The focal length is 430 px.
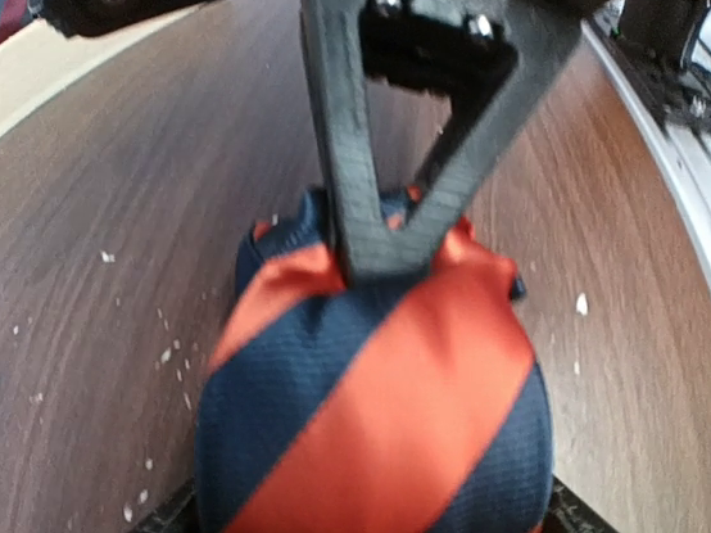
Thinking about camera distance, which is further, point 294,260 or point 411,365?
point 294,260

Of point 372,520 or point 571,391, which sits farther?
point 571,391

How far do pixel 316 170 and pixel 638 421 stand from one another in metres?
0.15

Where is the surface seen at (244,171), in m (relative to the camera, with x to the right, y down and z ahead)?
(-0.048, -0.041, 0.180)

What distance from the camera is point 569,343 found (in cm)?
12.8

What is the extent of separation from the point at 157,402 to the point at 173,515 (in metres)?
0.06

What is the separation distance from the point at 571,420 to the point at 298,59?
24.0 centimetres

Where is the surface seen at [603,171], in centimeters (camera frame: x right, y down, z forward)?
(11.9, -4.6, 18.2)

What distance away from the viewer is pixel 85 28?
0.322 feet

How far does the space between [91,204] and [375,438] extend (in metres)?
0.18

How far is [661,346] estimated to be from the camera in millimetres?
125

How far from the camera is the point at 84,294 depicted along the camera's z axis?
14.3 centimetres

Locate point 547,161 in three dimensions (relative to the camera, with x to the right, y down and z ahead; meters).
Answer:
(0.089, -0.049, 0.184)

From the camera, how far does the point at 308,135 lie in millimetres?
195

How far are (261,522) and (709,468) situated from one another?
0.454 feet

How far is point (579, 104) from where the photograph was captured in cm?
21.8

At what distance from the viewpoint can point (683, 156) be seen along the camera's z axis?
19.3 centimetres

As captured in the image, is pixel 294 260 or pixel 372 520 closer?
pixel 372 520

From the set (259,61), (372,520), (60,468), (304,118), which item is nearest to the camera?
(372,520)

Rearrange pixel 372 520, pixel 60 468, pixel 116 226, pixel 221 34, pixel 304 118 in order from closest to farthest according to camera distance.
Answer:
pixel 372 520 → pixel 60 468 → pixel 116 226 → pixel 304 118 → pixel 221 34

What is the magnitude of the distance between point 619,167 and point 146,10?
0.688 ft

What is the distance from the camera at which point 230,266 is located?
15.0 cm

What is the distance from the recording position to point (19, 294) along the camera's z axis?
14.3cm
